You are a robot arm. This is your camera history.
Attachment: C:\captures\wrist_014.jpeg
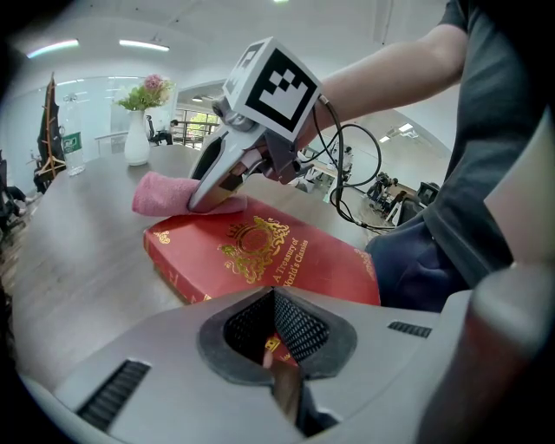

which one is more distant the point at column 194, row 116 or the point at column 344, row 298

the point at column 194, row 116

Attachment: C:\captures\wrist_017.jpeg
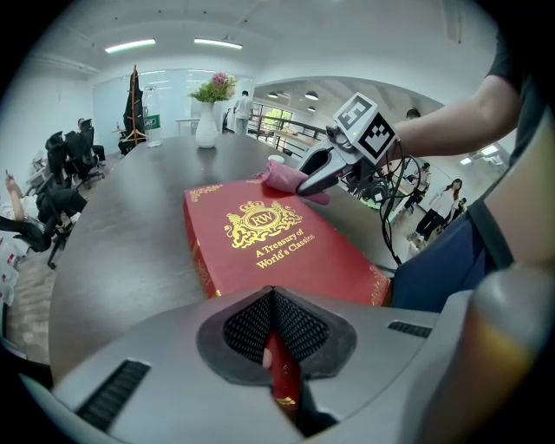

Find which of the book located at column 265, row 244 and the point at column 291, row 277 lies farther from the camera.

the book located at column 265, row 244

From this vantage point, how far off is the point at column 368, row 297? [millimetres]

roughly 109mm

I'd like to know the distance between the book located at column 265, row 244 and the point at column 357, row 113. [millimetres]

roughly 216mm

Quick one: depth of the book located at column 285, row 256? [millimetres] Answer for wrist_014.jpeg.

roughly 148mm

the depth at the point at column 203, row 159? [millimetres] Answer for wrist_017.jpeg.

roughly 414mm

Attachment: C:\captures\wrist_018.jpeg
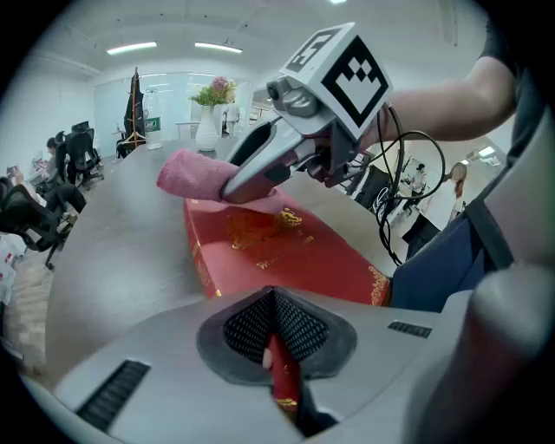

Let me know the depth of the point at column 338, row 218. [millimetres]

roughly 309mm

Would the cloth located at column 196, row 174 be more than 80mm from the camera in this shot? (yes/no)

yes

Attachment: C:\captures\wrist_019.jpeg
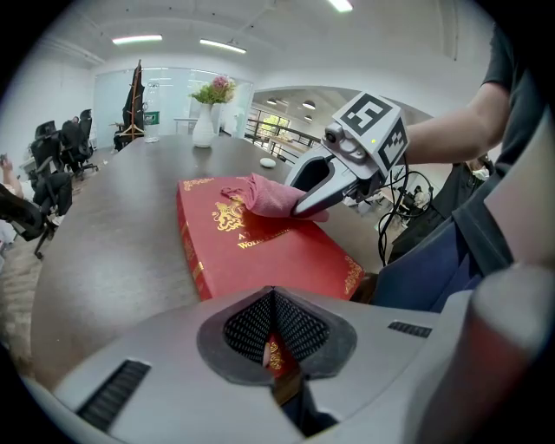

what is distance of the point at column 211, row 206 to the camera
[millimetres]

roughly 167mm

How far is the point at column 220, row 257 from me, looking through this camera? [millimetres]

roughly 119mm

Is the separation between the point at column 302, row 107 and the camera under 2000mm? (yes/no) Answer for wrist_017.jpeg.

no

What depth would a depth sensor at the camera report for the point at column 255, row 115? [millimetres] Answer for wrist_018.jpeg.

roughly 4335mm

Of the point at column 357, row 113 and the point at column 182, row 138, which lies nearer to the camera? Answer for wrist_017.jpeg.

the point at column 357, row 113

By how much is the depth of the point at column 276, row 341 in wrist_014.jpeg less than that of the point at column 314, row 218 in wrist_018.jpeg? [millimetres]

111mm

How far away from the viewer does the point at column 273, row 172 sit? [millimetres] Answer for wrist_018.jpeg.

roughly 114mm

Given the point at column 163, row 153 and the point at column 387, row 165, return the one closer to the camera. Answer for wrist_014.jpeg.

the point at column 163, row 153

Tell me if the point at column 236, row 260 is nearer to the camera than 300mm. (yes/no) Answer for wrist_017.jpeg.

yes

